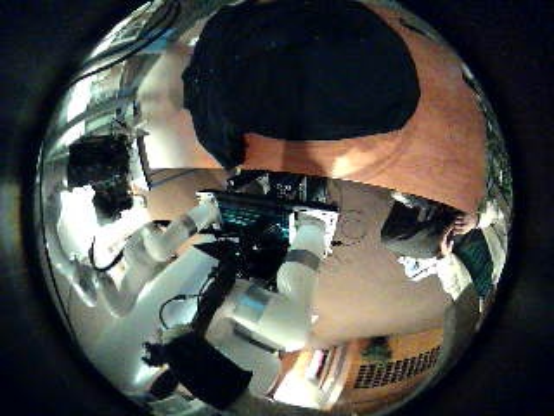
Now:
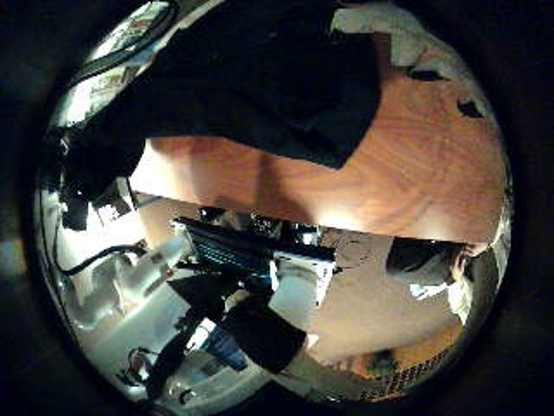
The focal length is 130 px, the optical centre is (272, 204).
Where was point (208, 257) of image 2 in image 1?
[232, 221]
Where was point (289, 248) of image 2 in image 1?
[305, 204]
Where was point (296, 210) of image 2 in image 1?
[316, 168]
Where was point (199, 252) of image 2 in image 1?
[224, 217]
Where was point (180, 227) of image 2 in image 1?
[208, 196]
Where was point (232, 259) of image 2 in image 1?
[256, 218]
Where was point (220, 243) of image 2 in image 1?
[247, 205]
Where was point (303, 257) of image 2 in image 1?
[316, 209]
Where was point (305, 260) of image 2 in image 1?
[318, 211]
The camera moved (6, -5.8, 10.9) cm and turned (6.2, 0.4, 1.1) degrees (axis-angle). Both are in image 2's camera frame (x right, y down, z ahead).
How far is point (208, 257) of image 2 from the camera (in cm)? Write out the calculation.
Same point in image 1: (232, 221)
Lens distortion: too large to triangulate
Depth ≈ 43.3 cm
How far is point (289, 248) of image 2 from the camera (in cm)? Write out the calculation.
Same point in image 1: (305, 204)
Lens distortion: small
Corrected for the turn = (305, 204) rotated by (-6.2, -0.4, -1.1) degrees = (304, 217)
Parallax in y = 217 - 248 = -31 px
Pixels from centre = 217 - 204 = 13 px
Depth = (focal length · move down - pixels from centre · move ahead) / parallax = (130 · (-5.8) - 13 · 10.9) / (-31) = (-754 - 141.7) / (-31) = -895.7 / (-31) = 28.9 cm
